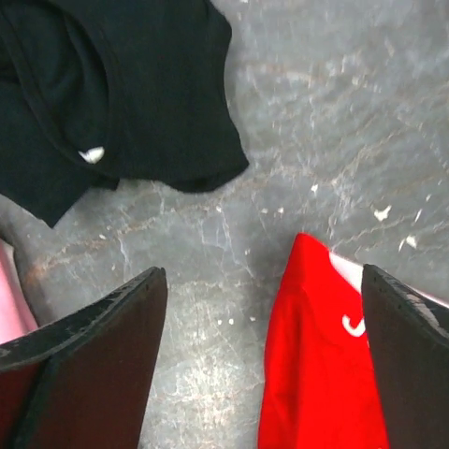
How far forward along the approach axis does the black garment near (37, 79) sit relative to the gripper's fingertips? In millimeters, please. Roughly is fine.
Answer: 142
my fingertips and the red cloth near (321, 401), less than 300 millimeters apart?
Answer: Yes.
In which lateral direction, left or right, does the black garment near (37, 79) sit relative to the gripper?
Answer: left
